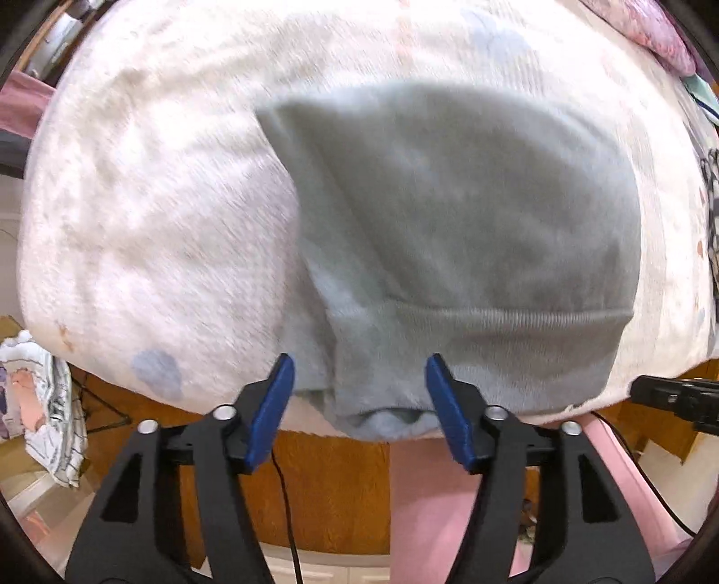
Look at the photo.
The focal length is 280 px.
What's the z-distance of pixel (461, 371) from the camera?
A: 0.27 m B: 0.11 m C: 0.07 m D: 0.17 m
D
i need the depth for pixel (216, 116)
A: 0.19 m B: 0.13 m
A
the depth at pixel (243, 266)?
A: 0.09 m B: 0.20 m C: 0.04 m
B
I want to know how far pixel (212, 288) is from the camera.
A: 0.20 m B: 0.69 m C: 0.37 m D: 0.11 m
A
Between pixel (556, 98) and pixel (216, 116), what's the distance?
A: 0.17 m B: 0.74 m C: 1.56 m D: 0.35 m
D
